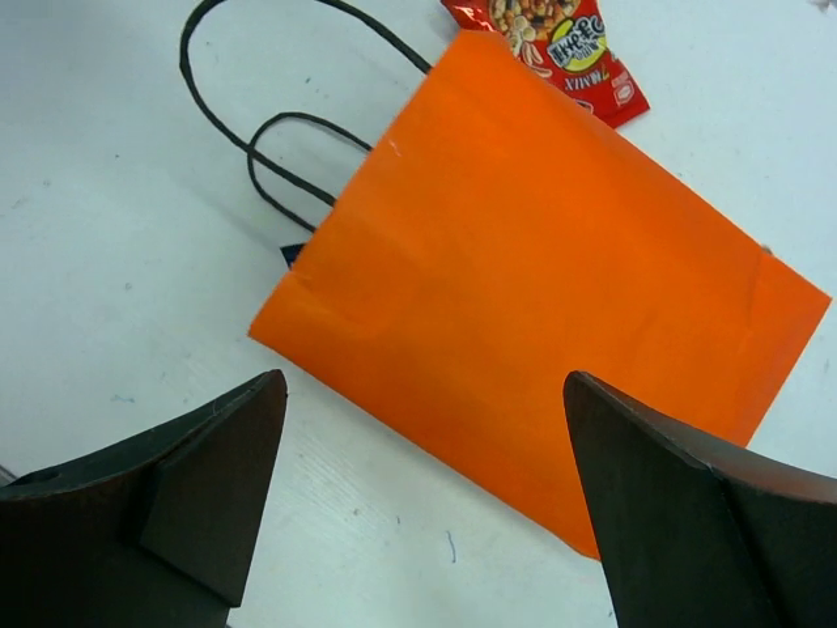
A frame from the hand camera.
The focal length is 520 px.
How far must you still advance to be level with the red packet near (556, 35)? about 31.9 cm
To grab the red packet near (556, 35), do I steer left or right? right
